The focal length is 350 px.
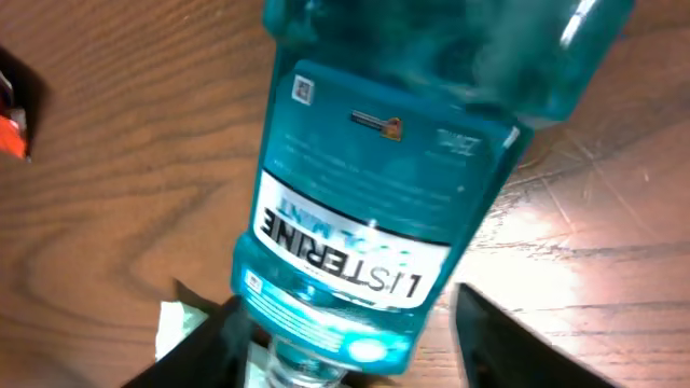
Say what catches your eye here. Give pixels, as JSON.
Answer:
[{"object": "teal mouthwash bottle", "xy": [367, 194]}]

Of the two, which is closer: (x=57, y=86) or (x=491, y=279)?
(x=491, y=279)

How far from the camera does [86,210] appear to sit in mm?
187

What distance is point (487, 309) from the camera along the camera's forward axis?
7.8 cm

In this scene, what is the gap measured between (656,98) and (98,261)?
260mm

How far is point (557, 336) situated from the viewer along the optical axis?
130 millimetres

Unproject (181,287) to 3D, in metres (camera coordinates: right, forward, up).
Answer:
(-0.086, 0.188, -0.051)

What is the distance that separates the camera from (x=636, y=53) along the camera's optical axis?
3.55 inches

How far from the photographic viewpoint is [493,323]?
72 mm

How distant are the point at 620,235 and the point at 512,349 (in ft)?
0.24

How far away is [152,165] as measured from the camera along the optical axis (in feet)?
0.52

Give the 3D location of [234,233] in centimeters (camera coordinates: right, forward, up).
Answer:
(-4.9, 16.0, -1.9)

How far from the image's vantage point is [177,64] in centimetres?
13.3

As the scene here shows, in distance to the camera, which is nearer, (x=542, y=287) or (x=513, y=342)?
(x=513, y=342)

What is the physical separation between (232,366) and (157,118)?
110mm

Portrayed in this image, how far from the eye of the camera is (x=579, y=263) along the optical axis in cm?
11.7

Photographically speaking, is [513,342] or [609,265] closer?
[513,342]

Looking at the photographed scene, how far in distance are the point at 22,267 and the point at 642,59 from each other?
1.103 ft
